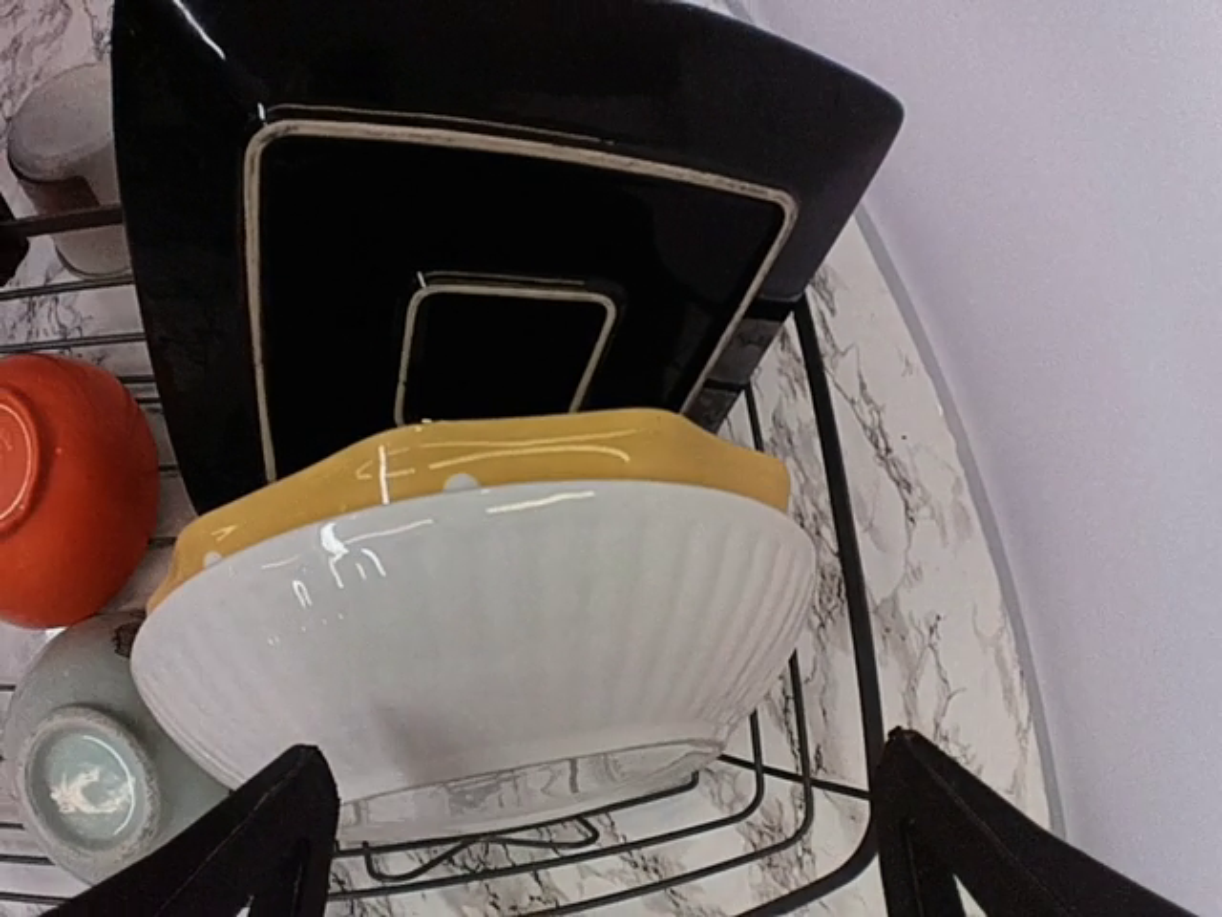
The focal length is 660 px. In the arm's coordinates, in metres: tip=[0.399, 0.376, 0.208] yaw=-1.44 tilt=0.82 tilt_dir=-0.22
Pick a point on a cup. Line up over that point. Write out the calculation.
Cup: pixel (104, 784)
Spot straight below the gripper: (559, 755)
Offset right in the picture ≈ -0.128 m
Offset up in the picture ≈ -0.035 m
Picture right, in the arm's axes = (cos(yaw), sin(yaw)) = (cos(-1.44), sin(-1.44)) = (0.130, -0.991)
Picture up, in the arm's axes = (-sin(yaw), cos(yaw)) = (0.991, 0.130)
Move = offset right × picture right + offset up × picture up = -0.128 × (0.130, -0.991) + (-0.035) × (0.991, 0.130) = (-0.051, 0.122) m
Target = tip + move = (0.399, 0.376) + (-0.051, 0.122) = (0.348, 0.498) m
Length of the move = √((-0.051)² + 0.122²) = 0.132 m
Lined up before moving (within 0.02 m)? 0.132 ≥ 0.02, so no
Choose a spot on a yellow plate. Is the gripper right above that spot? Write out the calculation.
Yellow plate: pixel (422, 459)
Spot straight below the gripper: (559, 755)
Offset right in the picture ≈ -0.029 m
Offset up in the picture ≈ 0.053 m
Picture right, in the arm's axes = (cos(yaw), sin(yaw)) = (cos(-1.44), sin(-1.44)) = (0.130, -0.991)
Picture up, in the arm's axes = (-sin(yaw), cos(yaw)) = (0.991, 0.130)
Move = offset right × picture right + offset up × picture up = -0.029 × (0.130, -0.991) + 0.053 × (0.991, 0.130) = (0.049, 0.036) m
Target = tip + move = (0.399, 0.376) + (0.049, 0.036) = (0.448, 0.412) m
Length of the move = √(0.049² + 0.036²) = 0.061 m
Lined up (within 0.02 m)? 0.061 ≥ 0.02, so no
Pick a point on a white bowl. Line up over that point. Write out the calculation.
White bowl: pixel (520, 654)
Spot straight below the gripper: (559, 755)
Offset right in the picture ≈ -0.010 m
Offset up in the picture ≈ 0.021 m
Picture right, in the arm's axes = (cos(yaw), sin(yaw)) = (cos(-1.44), sin(-1.44)) = (0.130, -0.991)
Picture up, in the arm's axes = (-sin(yaw), cos(yaw)) = (0.991, 0.130)
Move = offset right × picture right + offset up × picture up = -0.010 × (0.130, -0.991) + 0.021 × (0.991, 0.130) = (0.020, 0.013) m
Target = tip + move = (0.399, 0.376) + (0.020, 0.013) = (0.419, 0.389) m
Length of the move = √(0.020² + 0.013²) = 0.024 m
Lined up before moving (within 0.02 m)? 0.024 ≥ 0.02, so no
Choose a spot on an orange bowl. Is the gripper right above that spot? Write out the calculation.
Orange bowl: pixel (79, 449)
Spot straight below the gripper: (559, 755)
Offset right in the picture ≈ -0.151 m
Offset up in the picture ≈ 0.077 m
Picture right, in the arm's axes = (cos(yaw), sin(yaw)) = (cos(-1.44), sin(-1.44)) = (0.130, -0.991)
Picture up, in the arm's axes = (-sin(yaw), cos(yaw)) = (0.991, 0.130)
Move = offset right × picture right + offset up × picture up = -0.151 × (0.130, -0.991) + 0.077 × (0.991, 0.130) = (0.057, 0.160) m
Target = tip + move = (0.399, 0.376) + (0.057, 0.160) = (0.456, 0.536) m
Length of the move = √(0.057² + 0.160²) = 0.170 m
Lined up (within 0.02 m)? 0.170 ≥ 0.02, so no
